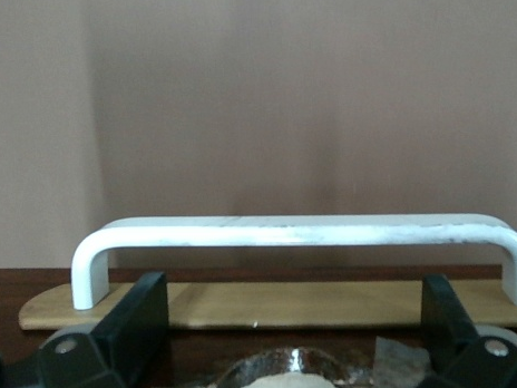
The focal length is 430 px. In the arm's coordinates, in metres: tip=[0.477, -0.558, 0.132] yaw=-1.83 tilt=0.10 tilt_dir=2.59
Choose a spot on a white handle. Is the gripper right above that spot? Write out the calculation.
White handle: at (296, 232)
Going straight down, the gripper lands at: (293, 298)
Gap right in the picture ≈ 0.001 m
Gap up in the picture ≈ 0.023 m
Picture right, in the arm's axes = (cos(yaw), sin(yaw)) = (cos(-1.83), sin(-1.83)) = (-0.256, -0.967)
Picture up, in the arm's axes = (-sin(yaw), cos(yaw)) = (0.967, -0.256)
Move = gap right · picture right + gap up · picture up = 0.001 · (-0.256, -0.967) + 0.023 · (0.967, -0.256) = (0.022, -0.007) m
Goal = tip + move = (0.477, -0.558) + (0.022, -0.007) = (0.499, -0.565) m
Distance to move = √(0.022² + (-0.007)²) = 0.023 m
Lined up (within 0.02 m)? 0.023 ≥ 0.02, so no
